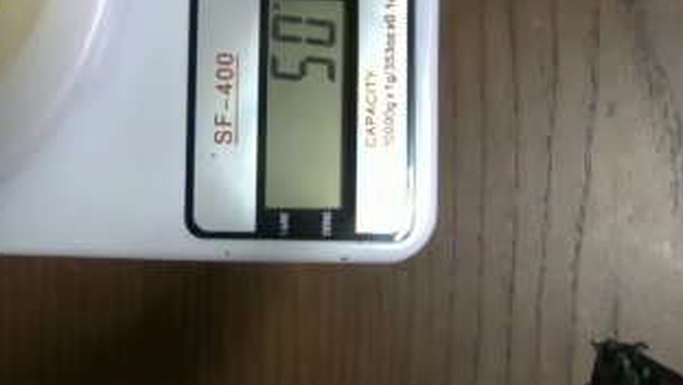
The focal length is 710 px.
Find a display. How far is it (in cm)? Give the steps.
Position in the image: (305, 20)
Edges: (269, 103), (343, 105)
Size in the image = sqrt((343 - 269)^2 + (105 - 103)^2) = 74 px
Physical size ≈ 1.8 cm
Depth = focal length * physical size / size in the image = 710 * 1.8 / 74 = 17.3 cm
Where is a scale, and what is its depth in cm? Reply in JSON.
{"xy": [202, 125], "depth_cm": 17.4}
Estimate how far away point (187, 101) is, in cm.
17.5
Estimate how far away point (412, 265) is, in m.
0.189
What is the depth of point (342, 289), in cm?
19.0
